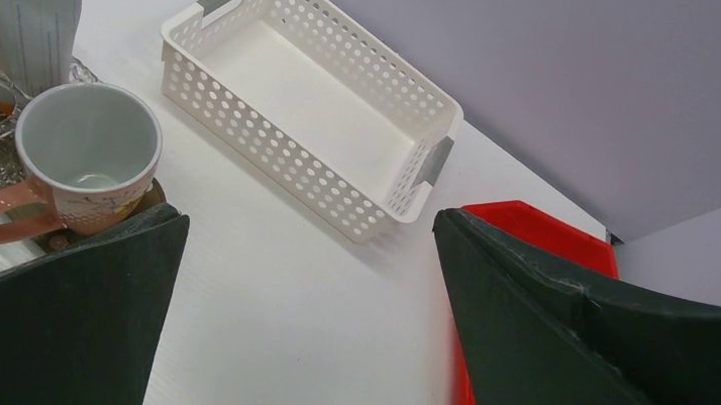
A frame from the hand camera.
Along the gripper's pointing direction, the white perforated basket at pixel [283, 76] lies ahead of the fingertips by 347 millimeters.
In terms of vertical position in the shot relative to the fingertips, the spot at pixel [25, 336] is further down.
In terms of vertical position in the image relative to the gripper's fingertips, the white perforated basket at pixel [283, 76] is further up.
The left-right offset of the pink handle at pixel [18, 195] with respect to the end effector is 172 millimeters to the left.
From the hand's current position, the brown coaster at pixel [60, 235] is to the left.
